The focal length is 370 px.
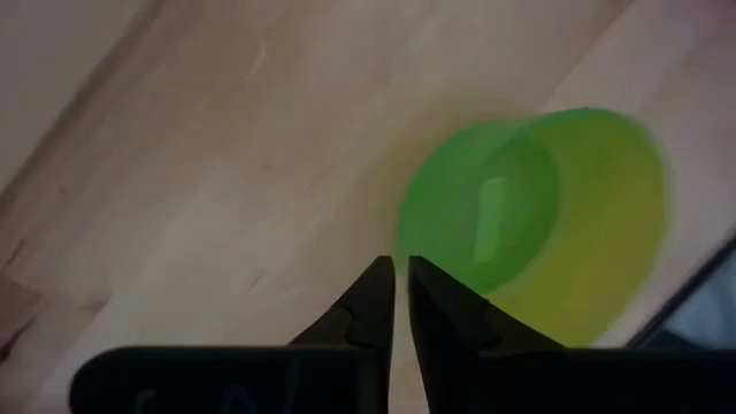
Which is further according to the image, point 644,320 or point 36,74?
point 644,320

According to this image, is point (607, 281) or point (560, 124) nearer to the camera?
point (560, 124)

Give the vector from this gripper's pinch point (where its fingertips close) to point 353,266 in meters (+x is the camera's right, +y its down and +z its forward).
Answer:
(-0.018, 0.008, 0.069)

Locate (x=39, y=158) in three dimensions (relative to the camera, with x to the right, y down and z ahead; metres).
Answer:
(-0.110, -0.018, 0.123)

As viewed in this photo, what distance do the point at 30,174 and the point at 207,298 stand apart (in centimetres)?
7.7

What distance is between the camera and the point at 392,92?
0.150m

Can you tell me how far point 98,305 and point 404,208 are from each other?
133 mm

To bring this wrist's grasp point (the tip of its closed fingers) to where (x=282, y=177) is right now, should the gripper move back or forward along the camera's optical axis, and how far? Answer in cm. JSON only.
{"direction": "forward", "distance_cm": 4.1}

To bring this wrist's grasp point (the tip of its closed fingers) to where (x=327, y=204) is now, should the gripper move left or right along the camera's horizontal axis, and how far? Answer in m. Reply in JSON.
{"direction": "left", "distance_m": 0.029}

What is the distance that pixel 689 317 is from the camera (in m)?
0.273

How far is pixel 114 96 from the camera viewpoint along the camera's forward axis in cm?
12.2

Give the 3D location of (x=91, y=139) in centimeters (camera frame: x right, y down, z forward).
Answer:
(-9.5, -2.4, 12.5)

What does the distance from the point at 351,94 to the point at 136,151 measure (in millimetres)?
80

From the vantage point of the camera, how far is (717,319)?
0.923ft

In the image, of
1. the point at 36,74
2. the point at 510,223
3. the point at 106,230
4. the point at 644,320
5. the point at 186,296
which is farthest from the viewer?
the point at 644,320

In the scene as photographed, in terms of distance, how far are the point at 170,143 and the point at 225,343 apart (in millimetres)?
96

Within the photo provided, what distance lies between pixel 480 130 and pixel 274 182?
0.305 feet

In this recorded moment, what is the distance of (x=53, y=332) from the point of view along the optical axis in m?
0.147

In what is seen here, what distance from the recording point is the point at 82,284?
0.470 ft

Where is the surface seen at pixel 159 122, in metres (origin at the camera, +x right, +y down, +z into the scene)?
(-0.074, -0.031, 0.129)

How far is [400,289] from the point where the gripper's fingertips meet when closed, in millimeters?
84

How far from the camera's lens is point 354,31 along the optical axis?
136 mm

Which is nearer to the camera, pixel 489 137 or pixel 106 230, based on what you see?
pixel 106 230

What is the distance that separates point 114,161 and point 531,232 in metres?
0.184

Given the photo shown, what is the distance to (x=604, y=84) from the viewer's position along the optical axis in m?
0.179

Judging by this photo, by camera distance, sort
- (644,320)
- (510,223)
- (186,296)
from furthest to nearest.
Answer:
(644,320)
(510,223)
(186,296)

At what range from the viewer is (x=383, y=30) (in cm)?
13.8
